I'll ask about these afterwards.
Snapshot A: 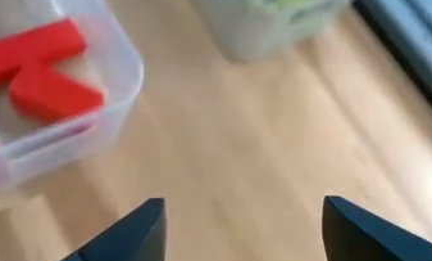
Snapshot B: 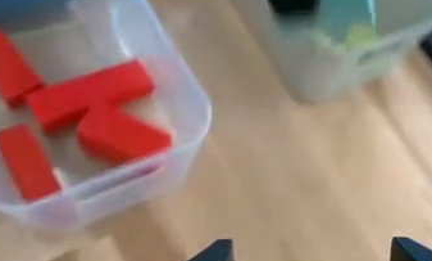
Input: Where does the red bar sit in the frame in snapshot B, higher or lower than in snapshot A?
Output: Lower.
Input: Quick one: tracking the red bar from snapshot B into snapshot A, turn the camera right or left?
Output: Left.
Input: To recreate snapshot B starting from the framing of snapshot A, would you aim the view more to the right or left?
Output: Left.
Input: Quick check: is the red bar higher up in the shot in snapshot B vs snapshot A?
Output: No.
